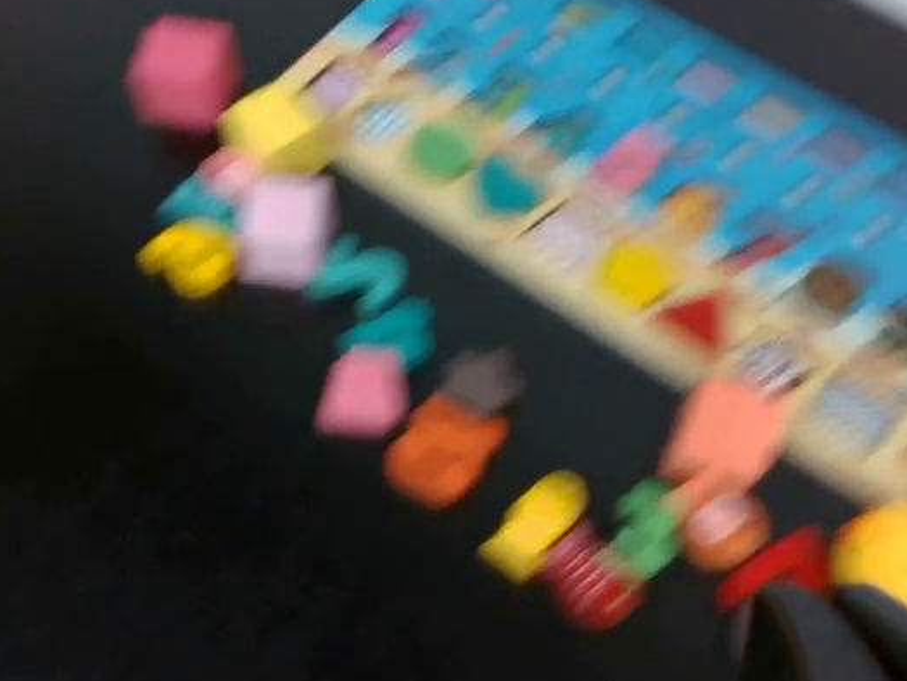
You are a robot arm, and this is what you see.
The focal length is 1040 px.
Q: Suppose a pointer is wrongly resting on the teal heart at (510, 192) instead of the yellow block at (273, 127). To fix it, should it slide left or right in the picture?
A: left
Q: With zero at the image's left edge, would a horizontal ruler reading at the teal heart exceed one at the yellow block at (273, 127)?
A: yes
